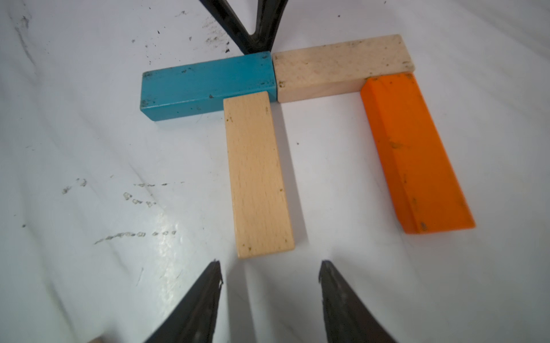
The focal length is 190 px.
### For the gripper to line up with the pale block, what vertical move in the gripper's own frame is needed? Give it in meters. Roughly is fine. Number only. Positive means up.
0.04

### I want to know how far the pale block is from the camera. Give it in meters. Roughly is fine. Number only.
0.11

